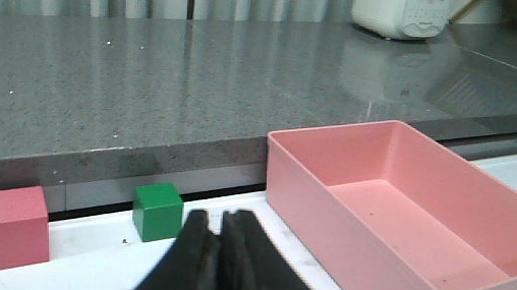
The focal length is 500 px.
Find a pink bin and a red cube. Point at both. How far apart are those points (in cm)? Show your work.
Pink bin: pixel (435, 246), depth ≈ 64.8 cm
Red cube: pixel (16, 230), depth ≈ 50.8 cm
Offset in the image plane ≈ 48.3 cm
Depth offset = 64.8 - 50.8 = 14.0 cm
Total distance = √(offset in the image plane² + depth offset²) = √(48.3² + 14.0²) = 50.3 cm
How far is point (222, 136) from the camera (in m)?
0.653
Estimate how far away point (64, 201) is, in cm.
59.9
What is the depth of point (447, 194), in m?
0.697
